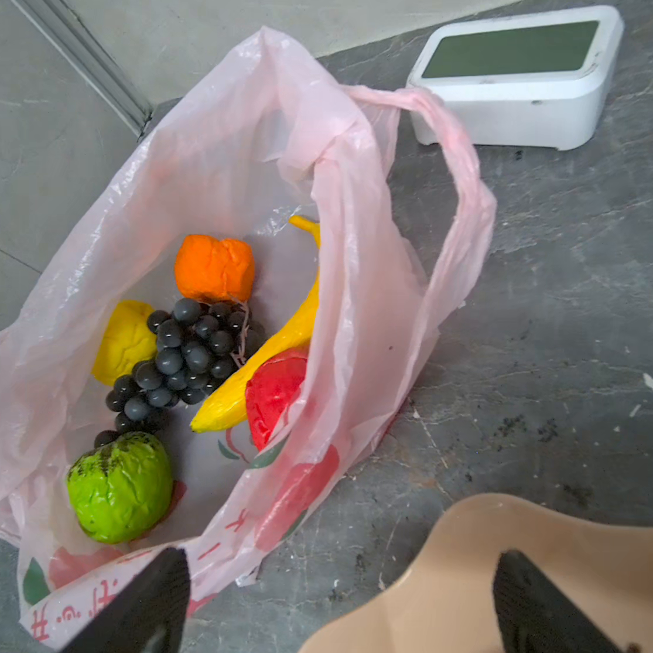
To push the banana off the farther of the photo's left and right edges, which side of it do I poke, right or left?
left
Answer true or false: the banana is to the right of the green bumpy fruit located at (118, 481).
true
